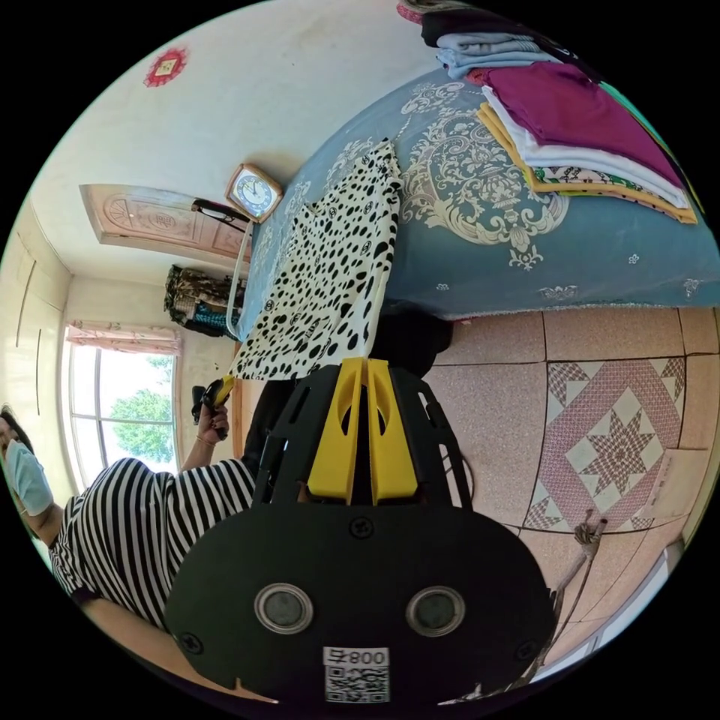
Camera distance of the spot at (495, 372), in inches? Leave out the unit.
29.8
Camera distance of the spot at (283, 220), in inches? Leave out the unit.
38.6
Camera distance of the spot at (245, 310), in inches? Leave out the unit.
48.8
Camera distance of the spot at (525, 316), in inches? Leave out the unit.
26.3
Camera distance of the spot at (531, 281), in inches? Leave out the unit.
12.1
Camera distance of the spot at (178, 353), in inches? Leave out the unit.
101.1
